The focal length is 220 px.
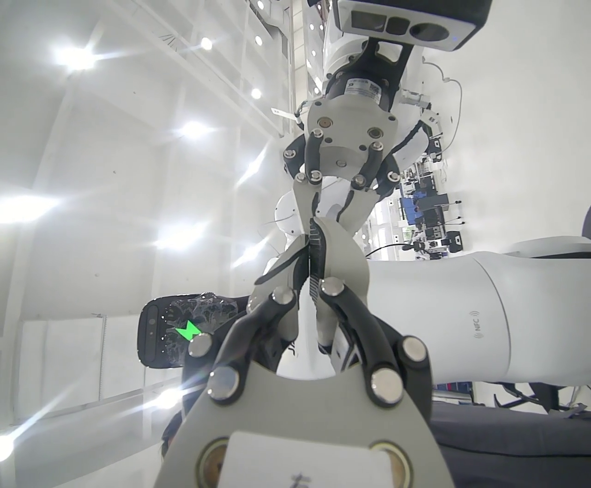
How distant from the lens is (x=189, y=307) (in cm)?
47.7

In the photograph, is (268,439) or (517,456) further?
(517,456)

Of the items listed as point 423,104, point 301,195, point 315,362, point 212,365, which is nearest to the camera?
point 212,365

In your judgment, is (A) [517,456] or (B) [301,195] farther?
(A) [517,456]

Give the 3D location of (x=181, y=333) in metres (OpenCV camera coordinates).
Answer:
(-0.263, 0.213, 0.456)

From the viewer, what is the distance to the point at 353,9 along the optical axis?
0.098 metres

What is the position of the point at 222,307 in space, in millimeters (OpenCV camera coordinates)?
(-186, 166, 495)

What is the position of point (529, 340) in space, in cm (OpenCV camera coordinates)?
(30.5, 14.4, 28.2)

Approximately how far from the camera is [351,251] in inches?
3.96

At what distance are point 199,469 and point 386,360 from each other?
0.053 metres

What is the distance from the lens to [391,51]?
167 millimetres

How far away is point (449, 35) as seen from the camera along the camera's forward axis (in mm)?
97

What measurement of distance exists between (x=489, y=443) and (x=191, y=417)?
2.173 feet

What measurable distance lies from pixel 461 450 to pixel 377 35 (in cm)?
70.9

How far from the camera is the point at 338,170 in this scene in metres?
0.179

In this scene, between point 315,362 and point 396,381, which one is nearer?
point 396,381

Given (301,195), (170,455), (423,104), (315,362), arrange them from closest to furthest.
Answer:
(170,455) → (301,195) → (423,104) → (315,362)

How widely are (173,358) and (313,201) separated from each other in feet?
1.648

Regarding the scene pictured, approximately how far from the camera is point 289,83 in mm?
5957

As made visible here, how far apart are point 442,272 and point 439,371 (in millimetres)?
154

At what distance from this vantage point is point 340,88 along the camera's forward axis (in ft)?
0.612

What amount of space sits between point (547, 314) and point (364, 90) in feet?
1.224

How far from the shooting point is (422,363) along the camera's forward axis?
0.216 feet
